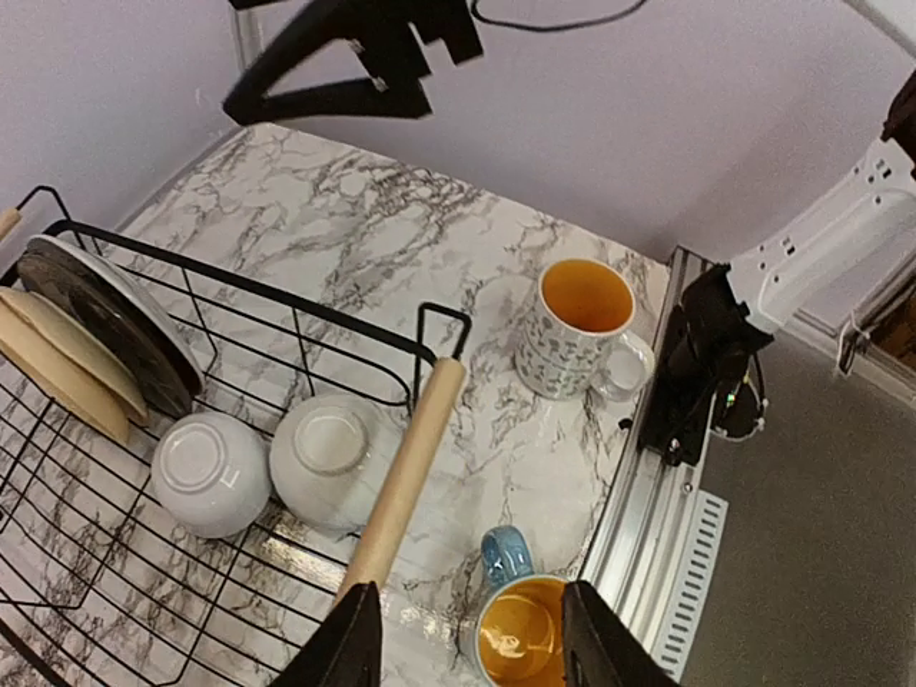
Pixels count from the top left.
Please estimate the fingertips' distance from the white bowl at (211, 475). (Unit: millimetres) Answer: 308
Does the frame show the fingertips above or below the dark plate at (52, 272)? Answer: Below
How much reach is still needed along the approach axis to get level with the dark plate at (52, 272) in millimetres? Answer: 195
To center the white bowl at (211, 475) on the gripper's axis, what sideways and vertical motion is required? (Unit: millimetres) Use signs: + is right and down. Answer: [-198, 132]
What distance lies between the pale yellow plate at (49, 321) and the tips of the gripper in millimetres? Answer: 350
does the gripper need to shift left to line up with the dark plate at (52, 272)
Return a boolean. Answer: True
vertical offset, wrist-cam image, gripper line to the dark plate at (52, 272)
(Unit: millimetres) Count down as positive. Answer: -35
